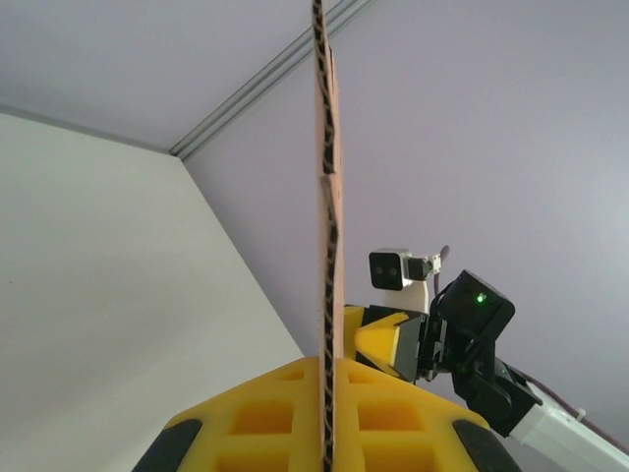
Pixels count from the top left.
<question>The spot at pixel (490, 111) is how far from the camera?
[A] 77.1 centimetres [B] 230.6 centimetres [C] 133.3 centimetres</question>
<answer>[A]</answer>
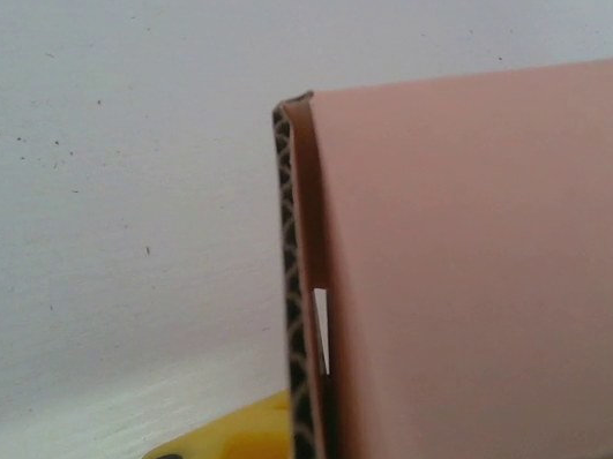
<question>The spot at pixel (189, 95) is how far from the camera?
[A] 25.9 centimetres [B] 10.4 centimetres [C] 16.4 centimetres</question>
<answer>[C]</answer>
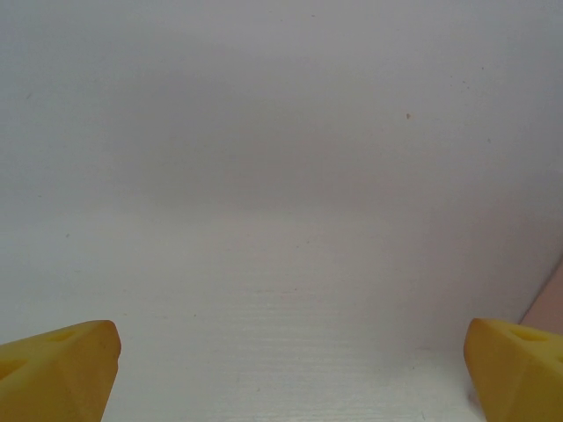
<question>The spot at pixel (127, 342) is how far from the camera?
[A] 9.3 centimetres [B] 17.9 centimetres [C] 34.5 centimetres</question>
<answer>[B]</answer>
